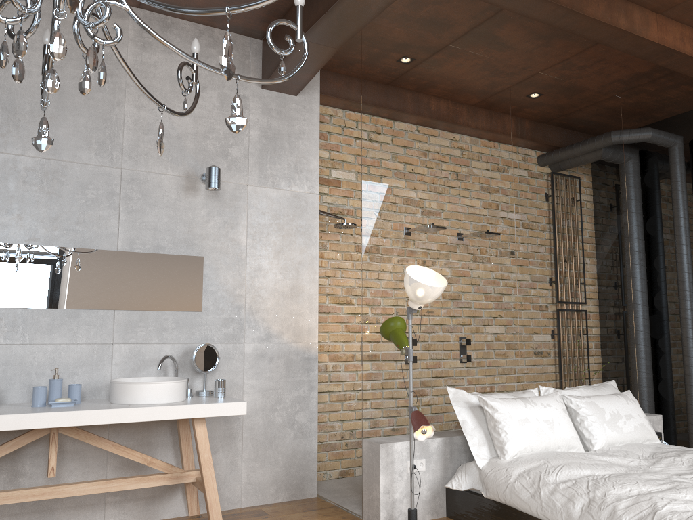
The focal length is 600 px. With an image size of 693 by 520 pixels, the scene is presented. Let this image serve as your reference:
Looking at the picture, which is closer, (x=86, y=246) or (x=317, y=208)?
(x=86, y=246)

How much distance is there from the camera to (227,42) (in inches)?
58.1

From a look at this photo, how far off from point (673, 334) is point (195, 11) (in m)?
5.87

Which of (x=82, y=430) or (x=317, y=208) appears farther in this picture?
(x=317, y=208)

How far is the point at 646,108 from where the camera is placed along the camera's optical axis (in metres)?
5.88

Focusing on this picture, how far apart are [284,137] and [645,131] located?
343 cm

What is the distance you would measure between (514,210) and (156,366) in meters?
2.91

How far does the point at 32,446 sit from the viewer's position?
11.4 ft

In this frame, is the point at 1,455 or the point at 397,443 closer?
the point at 1,455

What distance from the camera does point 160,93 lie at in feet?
13.4

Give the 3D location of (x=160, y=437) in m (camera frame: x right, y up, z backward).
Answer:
(-1.19, -1.13, -3.84)

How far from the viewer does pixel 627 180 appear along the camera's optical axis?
619 centimetres

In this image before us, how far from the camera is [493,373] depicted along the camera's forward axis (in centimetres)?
446

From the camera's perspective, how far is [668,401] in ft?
19.4

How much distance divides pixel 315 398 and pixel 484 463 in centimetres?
132

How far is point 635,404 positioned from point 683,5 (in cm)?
280

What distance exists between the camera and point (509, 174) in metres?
4.77

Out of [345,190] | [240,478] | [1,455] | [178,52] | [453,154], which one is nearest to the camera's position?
[178,52]

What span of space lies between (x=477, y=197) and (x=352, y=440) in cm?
224

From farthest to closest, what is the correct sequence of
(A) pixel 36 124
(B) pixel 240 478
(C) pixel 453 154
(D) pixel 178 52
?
(C) pixel 453 154 → (B) pixel 240 478 → (A) pixel 36 124 → (D) pixel 178 52

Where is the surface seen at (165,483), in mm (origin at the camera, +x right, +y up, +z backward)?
(-1075, -1324, -3564)

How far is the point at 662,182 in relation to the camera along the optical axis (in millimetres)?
6129

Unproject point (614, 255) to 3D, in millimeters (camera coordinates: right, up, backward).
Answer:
(2369, 39, -5299)
